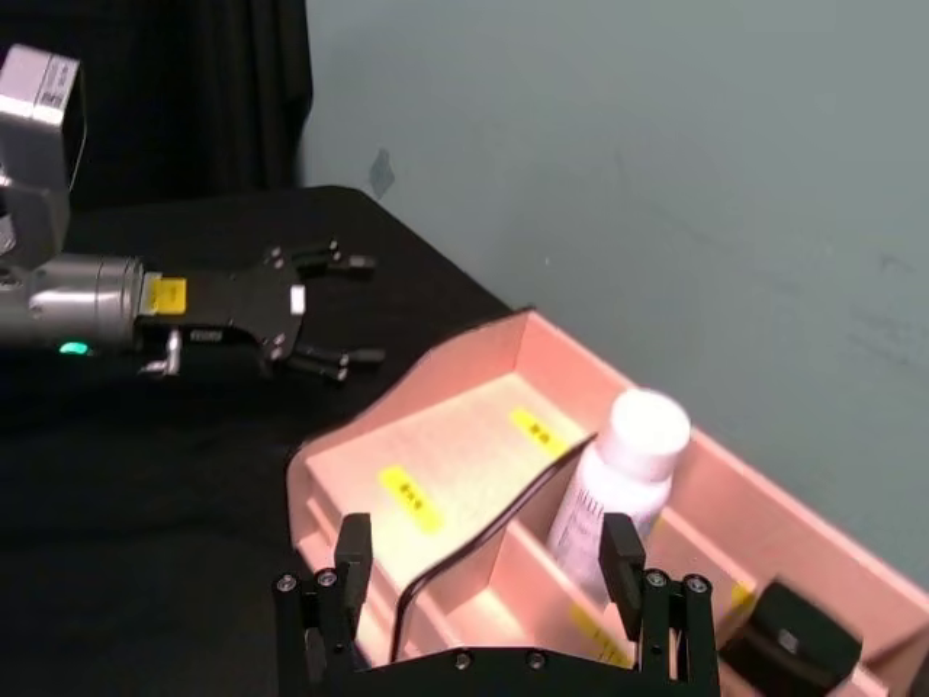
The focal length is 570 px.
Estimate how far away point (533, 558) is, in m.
0.285
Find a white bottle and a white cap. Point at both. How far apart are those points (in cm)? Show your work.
White bottle: at (624, 472), depth ≈ 24.7 cm
White cap: at (643, 442), depth ≈ 23.7 cm
Difference across the image ≈ 1.6 cm
Depth difference = 24.7 - 23.7 = 1.0 cm
Total distance = sqrt(difference across the image^2 + depth difference^2) = sqrt(1.6^2 + 1.0^2) = 1.9 cm
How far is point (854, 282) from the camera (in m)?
0.382
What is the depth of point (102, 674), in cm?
30.6
